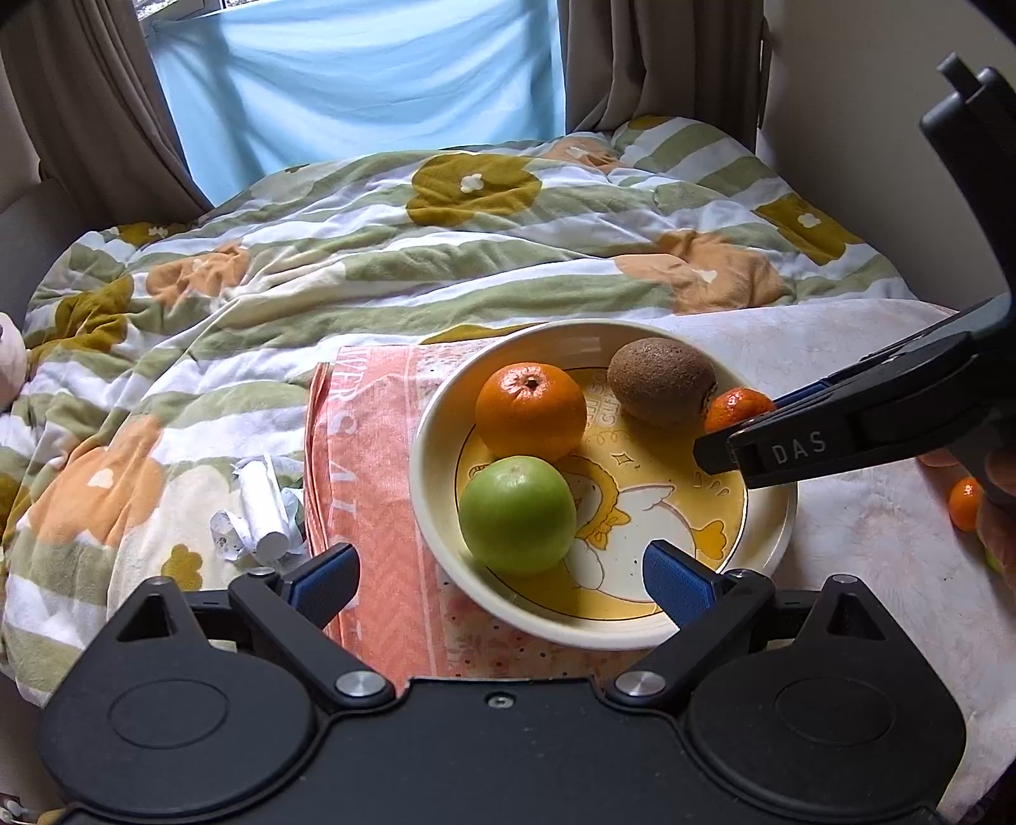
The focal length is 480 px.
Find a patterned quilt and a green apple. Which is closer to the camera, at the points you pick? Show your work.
Patterned quilt: pixel (178, 344), depth ≈ 67.5 cm
Green apple: pixel (516, 508), depth ≈ 19.1 cm
Depths: 19.1 < 67.5
Answer: green apple
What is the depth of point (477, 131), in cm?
120.0
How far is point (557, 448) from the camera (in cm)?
23.7
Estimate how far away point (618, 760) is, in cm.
4.7
